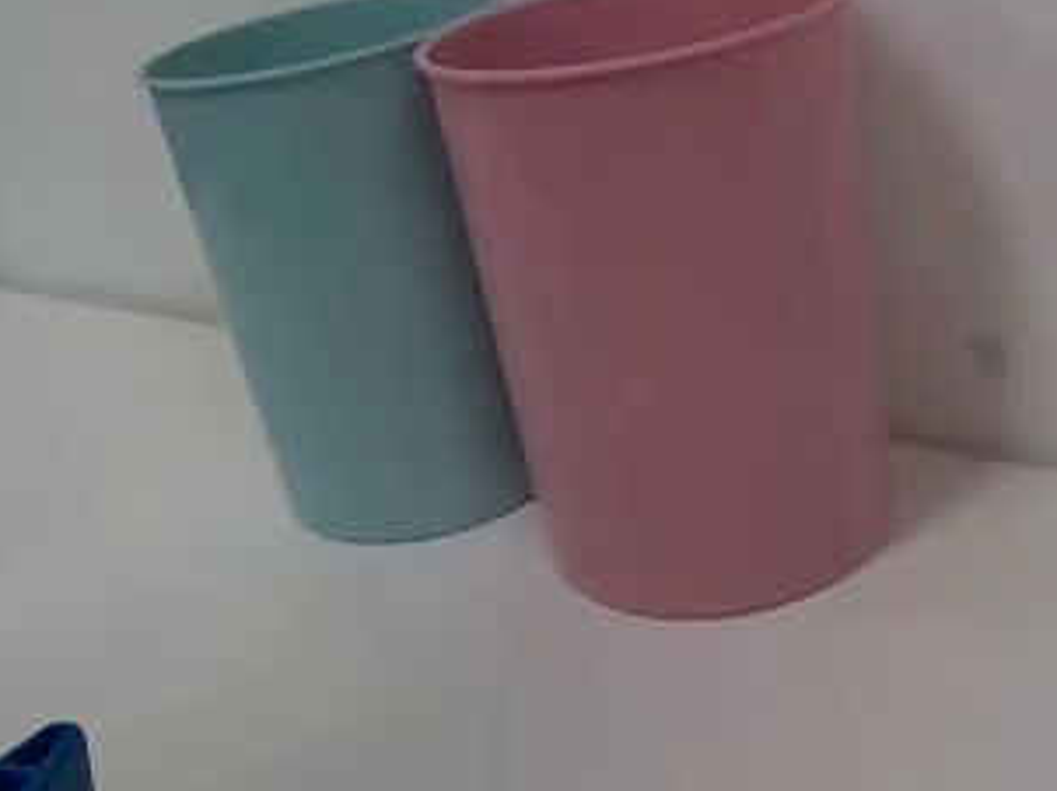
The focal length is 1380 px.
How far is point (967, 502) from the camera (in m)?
0.58
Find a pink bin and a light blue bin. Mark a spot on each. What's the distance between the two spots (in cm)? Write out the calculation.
Pink bin: pixel (680, 281), depth: about 47.6 cm
Light blue bin: pixel (348, 267), depth: about 57.0 cm
Difference across the image: about 13.2 cm
Depth difference = 57.0 - 47.6 = 9.4 cm
Distance = sqrt(difference across the image^2 + depth difference^2) = sqrt(13.2^2 + 9.4^2) = 16.2 cm
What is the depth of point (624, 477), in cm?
51.7
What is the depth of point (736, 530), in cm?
51.7
